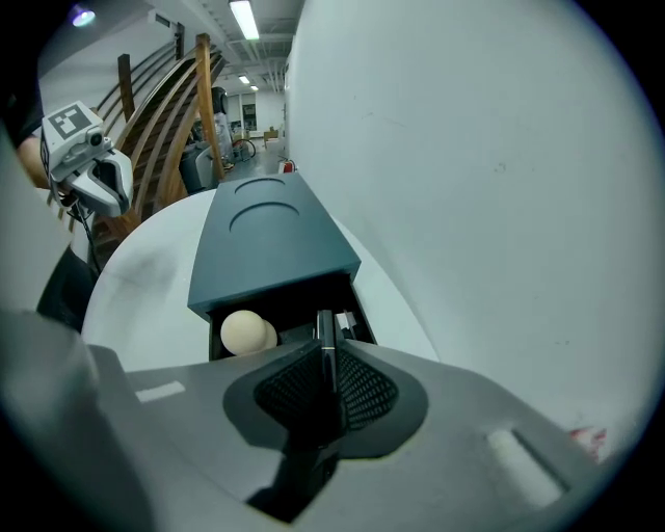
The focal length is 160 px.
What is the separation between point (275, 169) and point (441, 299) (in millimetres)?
3236

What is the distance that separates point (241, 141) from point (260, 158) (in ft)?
1.98

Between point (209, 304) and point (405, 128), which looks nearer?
point (209, 304)

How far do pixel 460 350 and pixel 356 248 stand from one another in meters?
0.20

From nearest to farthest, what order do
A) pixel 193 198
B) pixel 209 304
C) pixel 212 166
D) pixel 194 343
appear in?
pixel 209 304
pixel 194 343
pixel 193 198
pixel 212 166

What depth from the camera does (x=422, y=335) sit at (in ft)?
0.54

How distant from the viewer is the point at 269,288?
0.12m

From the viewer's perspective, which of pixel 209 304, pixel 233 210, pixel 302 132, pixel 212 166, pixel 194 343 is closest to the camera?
pixel 209 304

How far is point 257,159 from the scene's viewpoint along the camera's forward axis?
3.02 metres

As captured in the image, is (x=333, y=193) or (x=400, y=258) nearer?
(x=400, y=258)

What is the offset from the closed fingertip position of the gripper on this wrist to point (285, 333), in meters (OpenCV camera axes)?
(-0.040, 0.019, 0.044)

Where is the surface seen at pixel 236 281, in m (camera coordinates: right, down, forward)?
(-0.076, 0.015, 0.116)

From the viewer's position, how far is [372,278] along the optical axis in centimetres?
21.7

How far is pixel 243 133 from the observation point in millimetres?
3545

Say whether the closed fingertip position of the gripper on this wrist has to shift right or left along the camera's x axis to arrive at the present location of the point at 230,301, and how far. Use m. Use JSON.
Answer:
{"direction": "left", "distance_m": 0.071}

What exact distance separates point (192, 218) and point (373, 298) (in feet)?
1.29

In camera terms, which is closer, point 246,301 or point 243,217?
point 246,301

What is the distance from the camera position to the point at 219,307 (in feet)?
0.35

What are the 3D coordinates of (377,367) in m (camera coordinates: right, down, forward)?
(0.023, 0.050, 0.065)

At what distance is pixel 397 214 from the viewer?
196 millimetres

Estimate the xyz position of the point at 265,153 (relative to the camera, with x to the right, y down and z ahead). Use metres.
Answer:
(-1.666, -2.827, 3.377)

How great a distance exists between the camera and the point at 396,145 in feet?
0.55

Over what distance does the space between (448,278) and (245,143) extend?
171.22 inches

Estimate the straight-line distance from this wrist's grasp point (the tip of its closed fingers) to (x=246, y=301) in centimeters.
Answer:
6.5

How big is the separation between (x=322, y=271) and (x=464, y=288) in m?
0.13

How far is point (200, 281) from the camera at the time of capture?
0.364ft

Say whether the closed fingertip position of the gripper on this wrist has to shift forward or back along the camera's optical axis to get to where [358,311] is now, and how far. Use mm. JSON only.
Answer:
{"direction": "forward", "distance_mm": 25}
